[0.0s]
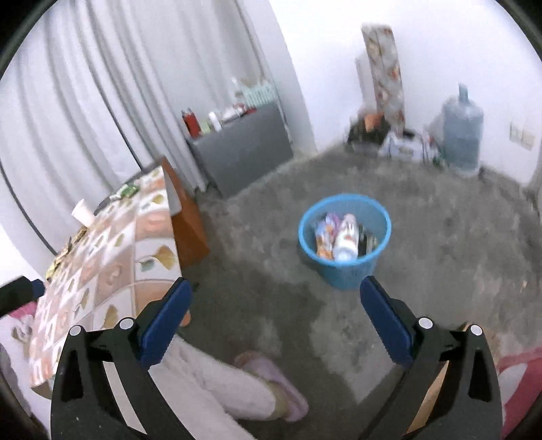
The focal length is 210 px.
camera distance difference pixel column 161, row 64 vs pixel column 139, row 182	293 mm
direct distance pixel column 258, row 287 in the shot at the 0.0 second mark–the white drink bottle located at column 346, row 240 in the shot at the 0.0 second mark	381 mm
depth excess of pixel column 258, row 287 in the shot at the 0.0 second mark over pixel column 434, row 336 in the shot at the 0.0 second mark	674 mm
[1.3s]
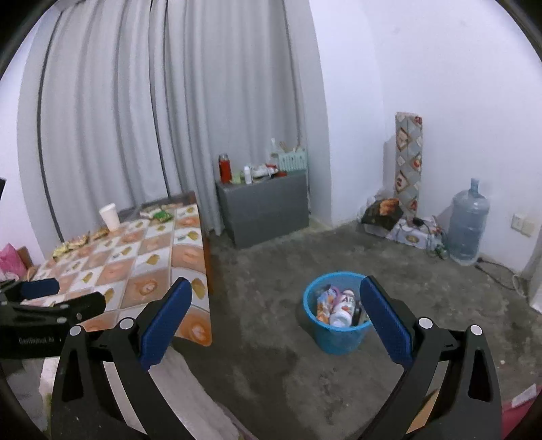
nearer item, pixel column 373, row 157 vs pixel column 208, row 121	pixel column 208, row 121
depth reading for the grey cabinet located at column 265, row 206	1290 mm
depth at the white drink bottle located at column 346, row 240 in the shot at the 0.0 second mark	497 mm
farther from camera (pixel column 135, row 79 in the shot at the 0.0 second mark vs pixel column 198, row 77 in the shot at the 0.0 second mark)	pixel column 198, row 77 in the shot at the 0.0 second mark
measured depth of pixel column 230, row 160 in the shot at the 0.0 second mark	1131 mm
